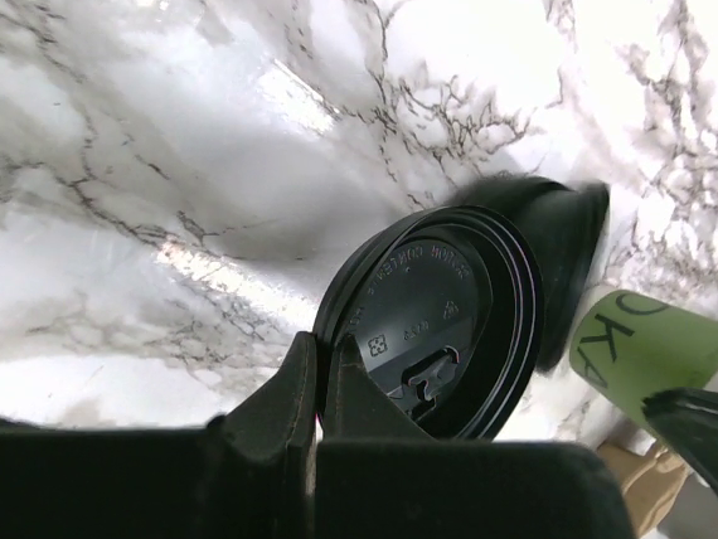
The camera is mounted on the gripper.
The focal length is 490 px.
| more distant: the spot at pixel (290, 524) or the spot at pixel (480, 379) | the spot at pixel (480, 379) |
| the spot at pixel (644, 59) to the spot at pixel (455, 509) depth separation | 10 in |
| depth diff the spot at pixel (655, 486) - the spot at pixel (704, 402) | 11 in |
| depth reading for the spot at pixel (357, 33) | 8 in |
